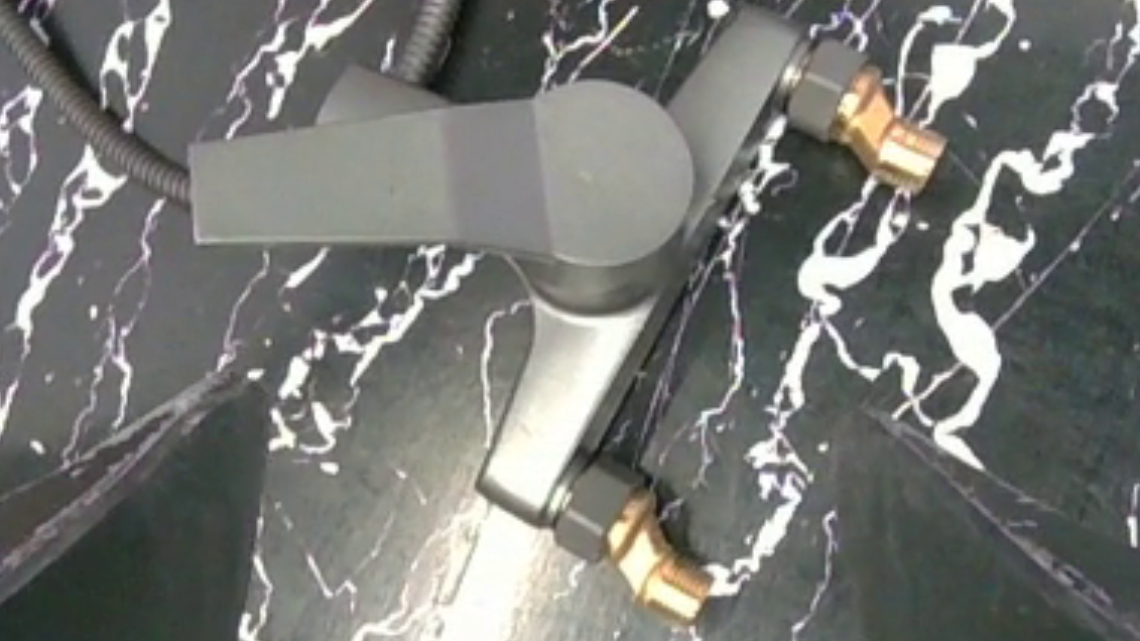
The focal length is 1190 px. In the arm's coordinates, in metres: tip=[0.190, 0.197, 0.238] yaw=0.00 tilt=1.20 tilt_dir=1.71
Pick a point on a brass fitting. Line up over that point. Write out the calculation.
Brass fitting: pixel (669, 585)
Where the gripper would land: (799, 558)
Gap right in the image ≈ -0.035 m
Gap up in the image ≈ -0.007 m
Image right, in the arm's axes = (cos(yaw), sin(yaw)) = (cos(0.00), sin(0.00)) = (1.000, 0.000)
Image up, in the arm's axes = (-sin(yaw), cos(yaw)) = (0.000, 1.000)
Move = gap right × image right + gap up × image up = -0.035 × (1.000, 0.000) + (-0.007) × (0.000, 1.000) = (-0.035, -0.007) m
Goal = tip + move = (0.190, 0.197) + (-0.035, -0.007) = (0.155, 0.190) m
Length of the move = √((-0.035)² + (-0.007)²) = 0.036 m
Lined up already (within 0.02 m)? 0.036 ≥ 0.02, so no
